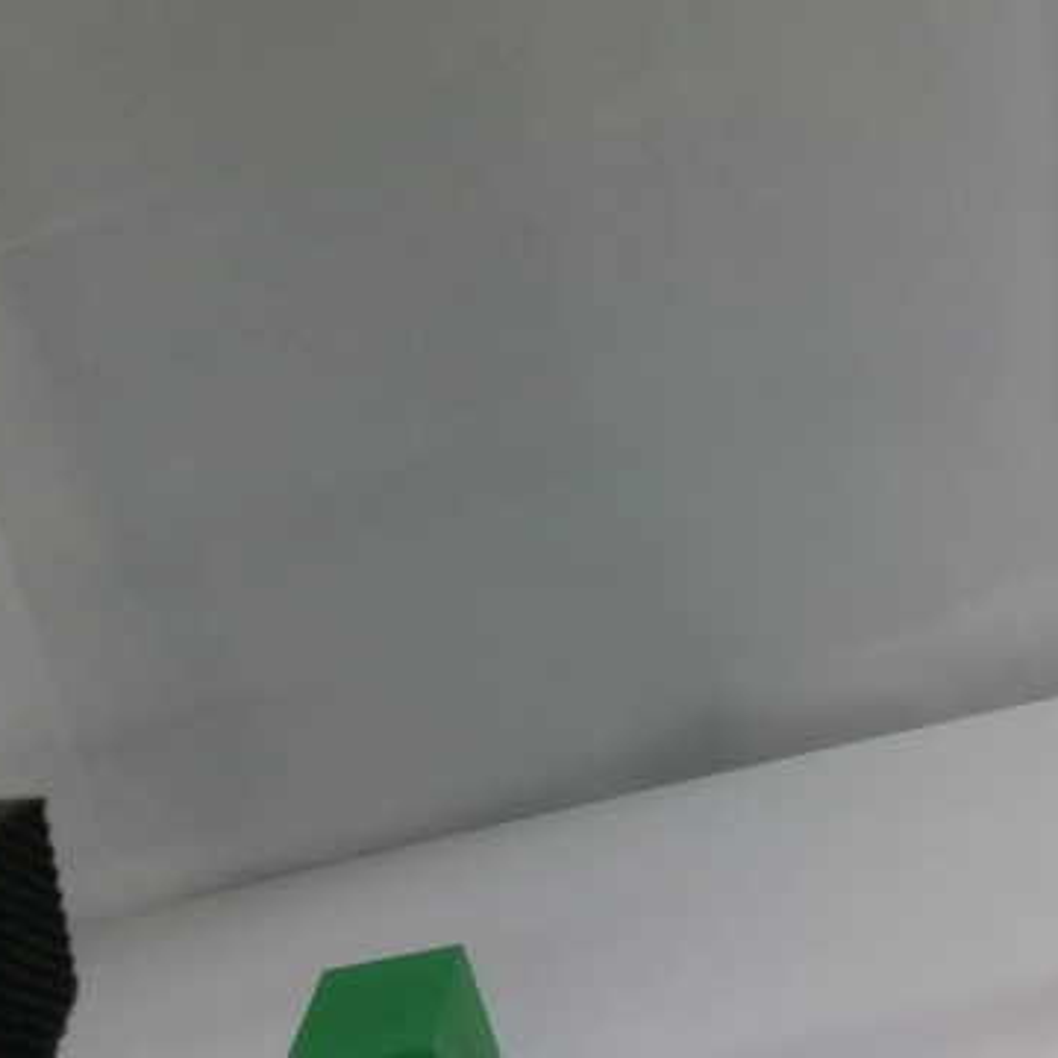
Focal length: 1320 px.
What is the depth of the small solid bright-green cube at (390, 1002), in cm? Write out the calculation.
Physical size ~ 5.4 cm
Endpoints: (312, 1002), (480, 1002)
Size in pixels = 480 - 312 = 168 px
Depth = focal length * physical size / size in pixels = 1320 * 5.4 / 168 = 42.4 cm
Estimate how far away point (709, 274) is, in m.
0.563
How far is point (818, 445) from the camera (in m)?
0.586
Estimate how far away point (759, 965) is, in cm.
46.6
